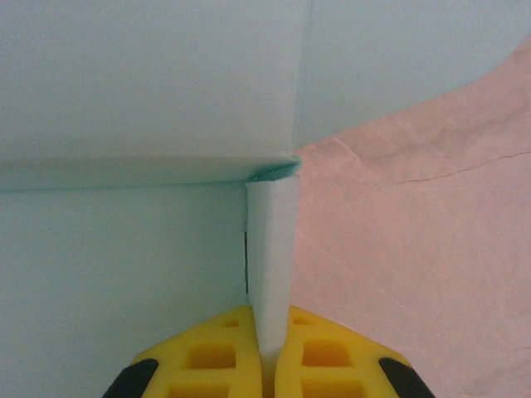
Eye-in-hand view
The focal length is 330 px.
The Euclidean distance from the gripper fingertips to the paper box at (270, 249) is 0.035 metres.
